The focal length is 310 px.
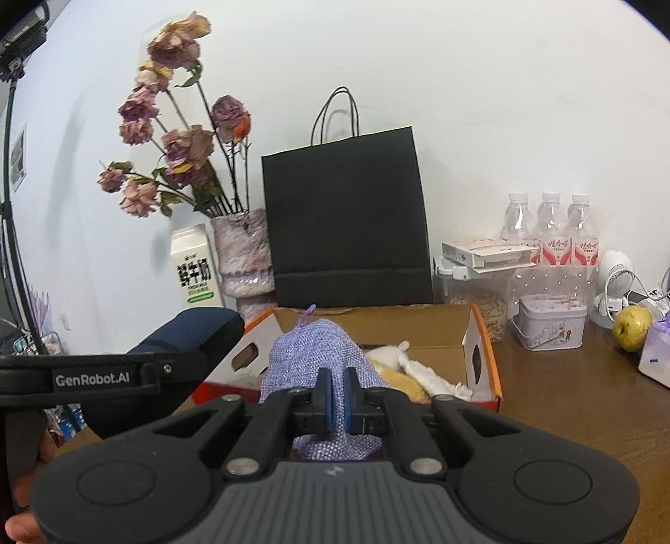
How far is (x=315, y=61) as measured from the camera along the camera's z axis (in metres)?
0.458

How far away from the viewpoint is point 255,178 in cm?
57.6

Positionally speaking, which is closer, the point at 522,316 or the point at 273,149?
the point at 522,316

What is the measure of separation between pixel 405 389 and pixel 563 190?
44.6cm

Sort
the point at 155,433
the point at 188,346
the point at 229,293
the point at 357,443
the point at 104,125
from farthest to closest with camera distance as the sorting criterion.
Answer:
the point at 104,125
the point at 229,293
the point at 188,346
the point at 357,443
the point at 155,433

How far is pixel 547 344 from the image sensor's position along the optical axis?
375 mm

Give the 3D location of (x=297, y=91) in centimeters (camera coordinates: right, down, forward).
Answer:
(-7.4, -40.0, 49.0)

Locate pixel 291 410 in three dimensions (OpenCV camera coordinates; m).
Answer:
(-0.014, 0.033, 0.089)

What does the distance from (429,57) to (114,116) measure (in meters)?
0.875

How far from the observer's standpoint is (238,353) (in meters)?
0.412

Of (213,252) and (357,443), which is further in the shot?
(213,252)

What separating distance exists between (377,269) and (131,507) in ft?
1.412

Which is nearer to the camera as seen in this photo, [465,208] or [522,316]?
[522,316]

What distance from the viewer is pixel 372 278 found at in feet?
1.486

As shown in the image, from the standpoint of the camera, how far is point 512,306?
0.436 meters

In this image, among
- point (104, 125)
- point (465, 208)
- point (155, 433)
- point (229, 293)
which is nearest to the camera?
point (155, 433)

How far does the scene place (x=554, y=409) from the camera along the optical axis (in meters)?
0.265

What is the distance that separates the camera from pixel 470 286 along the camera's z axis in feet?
1.363

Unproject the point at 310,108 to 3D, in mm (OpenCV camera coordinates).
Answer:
(-49, -360, 497)

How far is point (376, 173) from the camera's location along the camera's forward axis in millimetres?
401

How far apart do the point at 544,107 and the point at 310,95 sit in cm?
42.6

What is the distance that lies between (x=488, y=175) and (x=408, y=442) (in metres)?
0.515

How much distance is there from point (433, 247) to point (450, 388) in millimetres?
296
